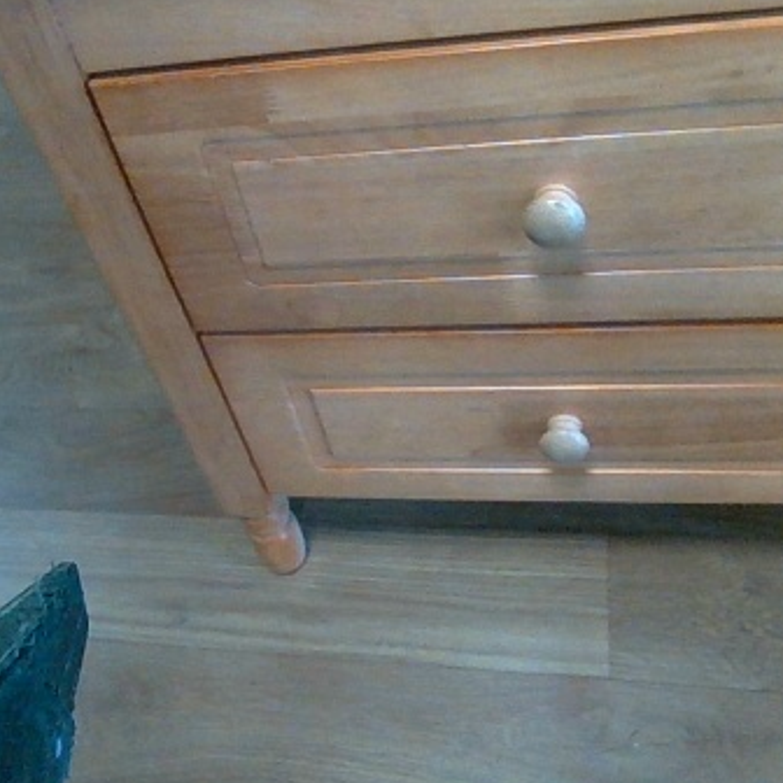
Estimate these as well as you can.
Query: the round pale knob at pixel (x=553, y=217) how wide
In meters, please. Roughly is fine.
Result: 0.02 m.
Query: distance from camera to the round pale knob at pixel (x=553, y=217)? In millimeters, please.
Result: 370 mm.
